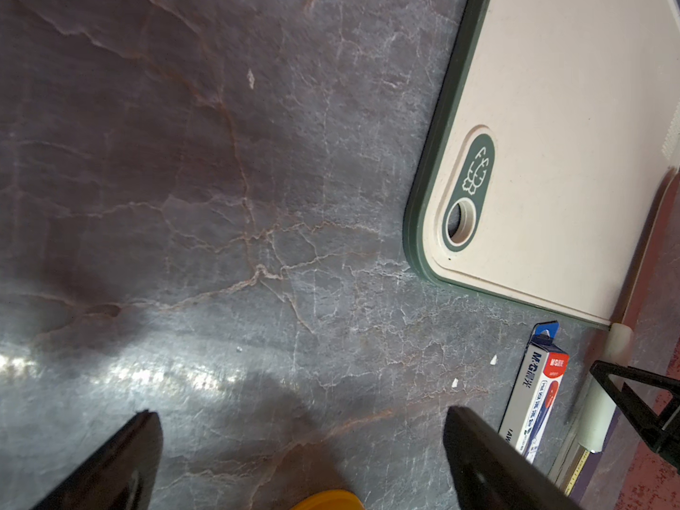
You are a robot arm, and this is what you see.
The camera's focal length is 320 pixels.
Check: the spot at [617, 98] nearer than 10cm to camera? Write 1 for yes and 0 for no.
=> 0
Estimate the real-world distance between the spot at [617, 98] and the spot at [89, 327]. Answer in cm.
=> 39.0cm.
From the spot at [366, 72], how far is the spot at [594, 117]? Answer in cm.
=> 22.1cm.
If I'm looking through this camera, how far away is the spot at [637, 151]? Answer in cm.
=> 33.4cm.
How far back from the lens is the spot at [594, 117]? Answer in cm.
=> 26.8cm.
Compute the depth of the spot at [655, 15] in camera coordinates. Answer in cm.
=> 29.2cm.
